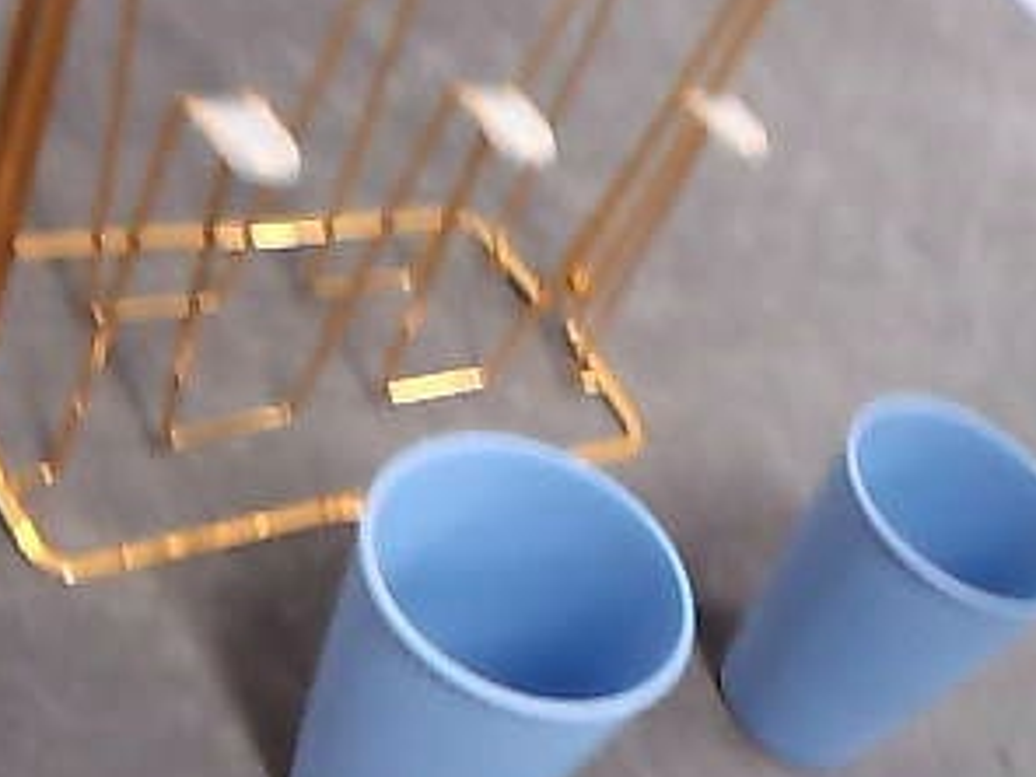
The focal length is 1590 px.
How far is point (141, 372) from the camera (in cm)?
49.6
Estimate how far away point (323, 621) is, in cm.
46.8
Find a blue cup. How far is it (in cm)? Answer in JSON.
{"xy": [925, 575], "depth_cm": 44.9}
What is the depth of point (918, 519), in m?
0.52
